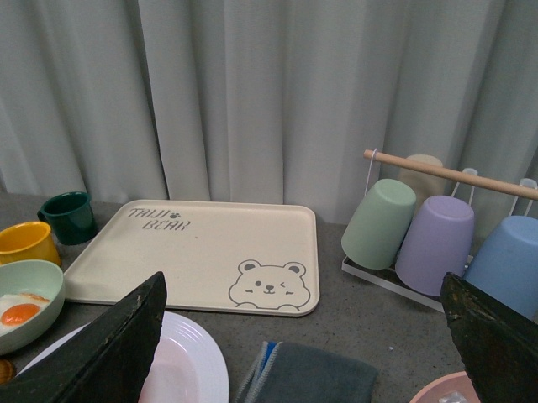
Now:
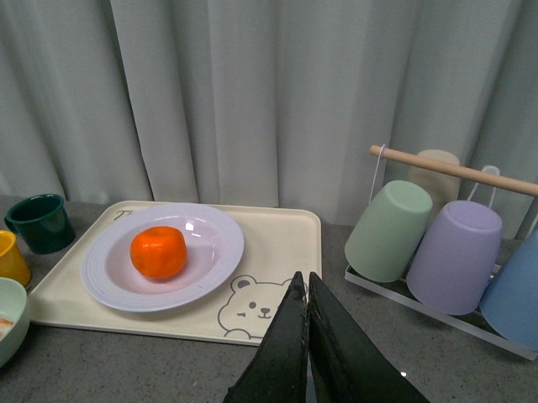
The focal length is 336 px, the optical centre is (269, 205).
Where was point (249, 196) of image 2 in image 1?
[256, 196]
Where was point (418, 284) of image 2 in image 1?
[404, 269]
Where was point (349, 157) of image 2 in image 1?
[346, 160]
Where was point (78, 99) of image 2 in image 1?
[105, 106]
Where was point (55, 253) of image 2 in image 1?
[80, 245]
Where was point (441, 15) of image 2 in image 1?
[427, 36]
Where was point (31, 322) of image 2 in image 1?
[65, 299]
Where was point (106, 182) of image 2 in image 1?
[126, 182]
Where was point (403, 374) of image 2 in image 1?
[390, 347]
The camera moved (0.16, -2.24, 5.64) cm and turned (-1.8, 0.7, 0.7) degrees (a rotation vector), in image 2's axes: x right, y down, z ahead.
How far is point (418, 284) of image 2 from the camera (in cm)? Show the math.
In image 1: (404, 269)
Lens distortion: small
With the camera's turn undone = (404, 269) rotated by (1.8, -0.7, -0.7) degrees = (399, 256)
Disparity in y = 256 - 284 = -28 px
Pixels from centre = 256 - 205 = 51 px
Depth = (focal length * move down - pixels from centre * move ahead) / disparity = (336 * (-2.24) - 51 * 5.64) / (-28) = (-752.64 - 287.64) / (-28) = -1040.28 / (-28) = 37.2 cm
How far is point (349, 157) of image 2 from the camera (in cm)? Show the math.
In image 1: (346, 160)
Lens distortion: small
With the camera's turn undone = (346, 160) rotated by (1.8, -0.7, -0.7) degrees = (341, 148)
Disparity in y = 148 - 157 = -9 px, too small to triangulate
Depth by eye ≈ 51.5 cm
